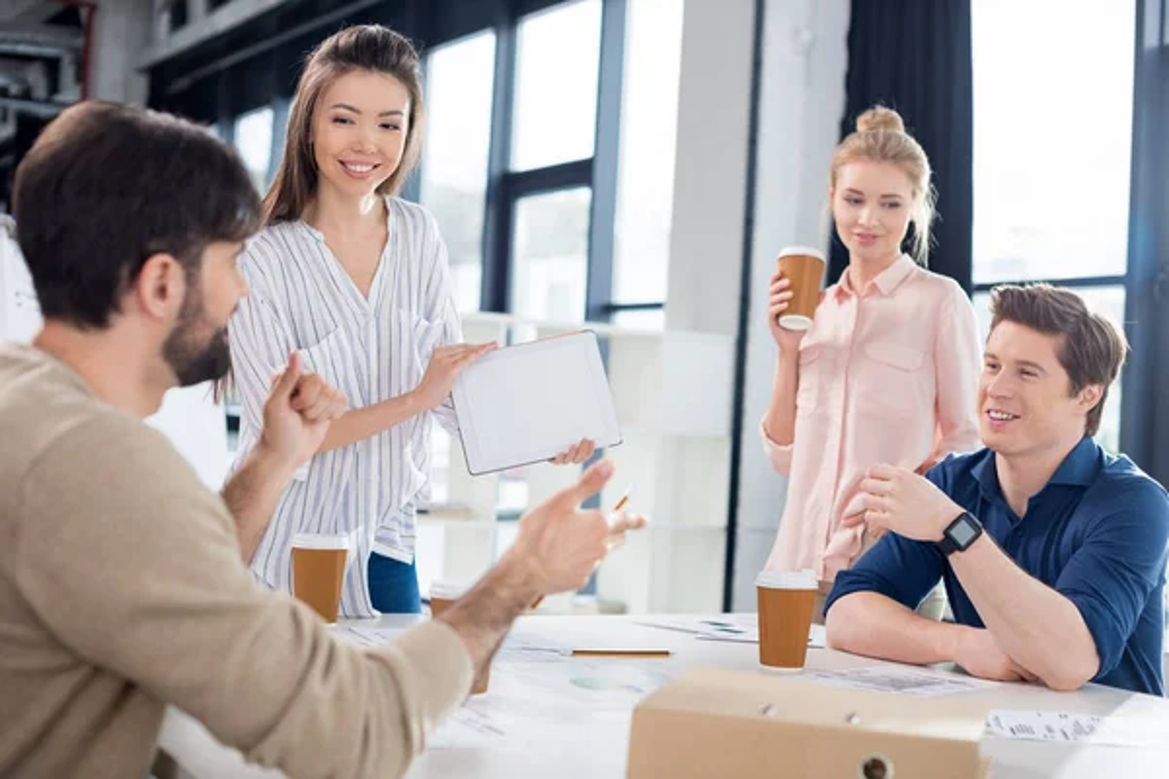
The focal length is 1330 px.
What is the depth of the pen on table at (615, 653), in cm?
182.5
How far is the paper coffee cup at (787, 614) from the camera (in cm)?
176.8
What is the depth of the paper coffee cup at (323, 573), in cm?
186.6
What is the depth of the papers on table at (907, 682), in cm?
173.6
